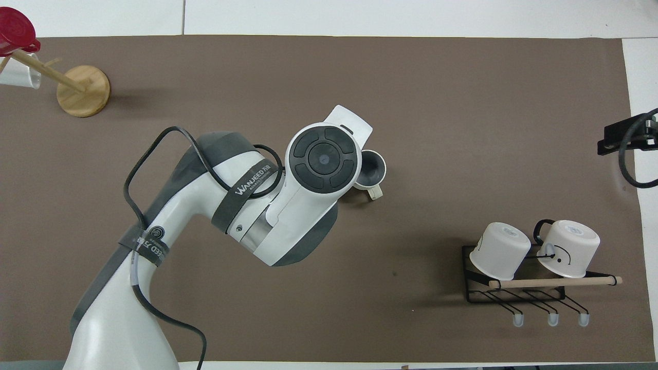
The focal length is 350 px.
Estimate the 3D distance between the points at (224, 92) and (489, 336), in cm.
86.3
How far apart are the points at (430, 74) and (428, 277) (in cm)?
50.2
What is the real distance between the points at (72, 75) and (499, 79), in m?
1.069
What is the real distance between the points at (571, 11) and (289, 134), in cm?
79.6
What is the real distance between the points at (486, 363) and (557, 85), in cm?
69.8
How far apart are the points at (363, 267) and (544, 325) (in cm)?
43.0
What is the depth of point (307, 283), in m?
0.837
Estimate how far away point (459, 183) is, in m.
0.852
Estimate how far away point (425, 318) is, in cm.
81.7
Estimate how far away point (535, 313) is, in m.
0.818
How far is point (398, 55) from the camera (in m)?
0.890
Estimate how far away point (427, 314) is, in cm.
81.8
